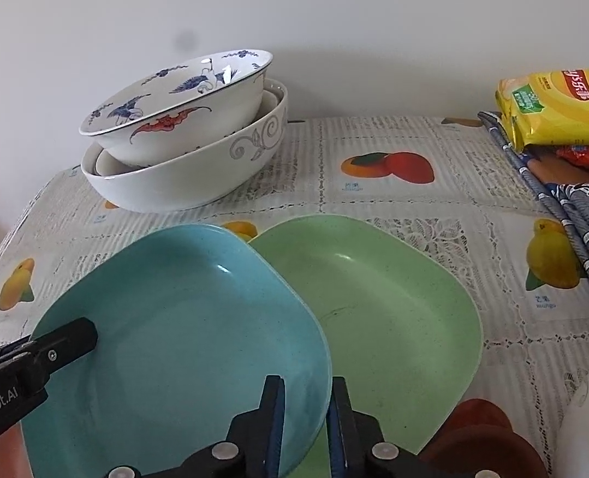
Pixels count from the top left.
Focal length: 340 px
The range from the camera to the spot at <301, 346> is 13.0 cm.
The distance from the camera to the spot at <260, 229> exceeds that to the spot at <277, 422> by 15.7 cm.
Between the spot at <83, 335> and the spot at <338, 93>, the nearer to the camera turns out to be the spot at <83, 335>.
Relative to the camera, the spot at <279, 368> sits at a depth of 13.5 cm.
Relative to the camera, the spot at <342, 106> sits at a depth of 38.8 cm.
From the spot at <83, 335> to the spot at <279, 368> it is 10.8 cm.
